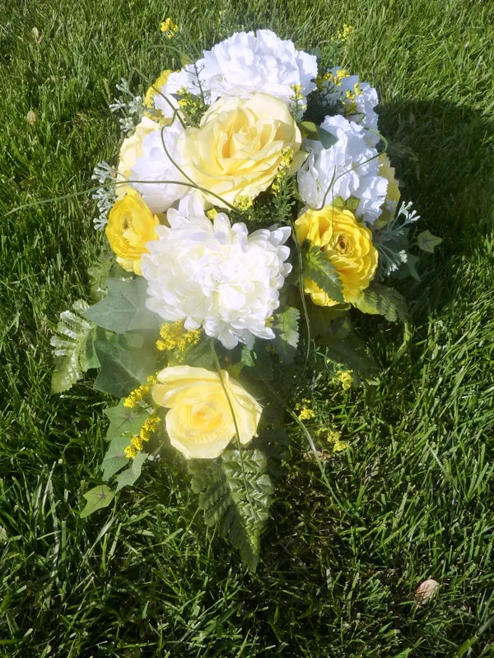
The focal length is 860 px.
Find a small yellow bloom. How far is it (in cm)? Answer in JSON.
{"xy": [204, 410], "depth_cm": 78.2}
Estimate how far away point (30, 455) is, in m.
0.924
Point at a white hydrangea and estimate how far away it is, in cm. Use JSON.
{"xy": [249, 71], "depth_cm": 81.0}
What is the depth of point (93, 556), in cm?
87.4
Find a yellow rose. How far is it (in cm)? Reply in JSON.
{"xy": [240, 146], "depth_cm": 75.7}
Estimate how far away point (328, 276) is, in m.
0.781
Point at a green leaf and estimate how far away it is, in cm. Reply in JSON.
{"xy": [235, 498], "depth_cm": 81.8}
